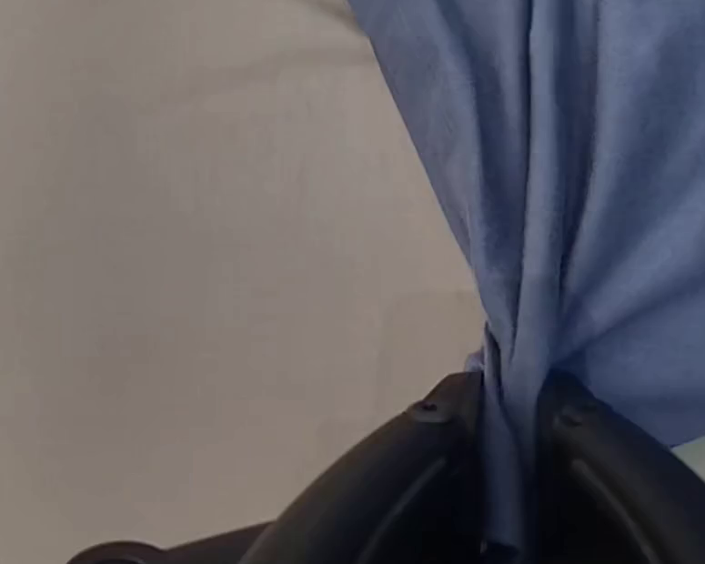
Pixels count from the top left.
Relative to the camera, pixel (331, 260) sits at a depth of 6.8 in.
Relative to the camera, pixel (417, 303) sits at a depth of 6.2 in.
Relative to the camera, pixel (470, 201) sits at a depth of 5.8 in.
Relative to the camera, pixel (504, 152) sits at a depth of 5.7 in.
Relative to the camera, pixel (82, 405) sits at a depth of 7.9 in.
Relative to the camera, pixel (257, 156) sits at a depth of 7.8 in.
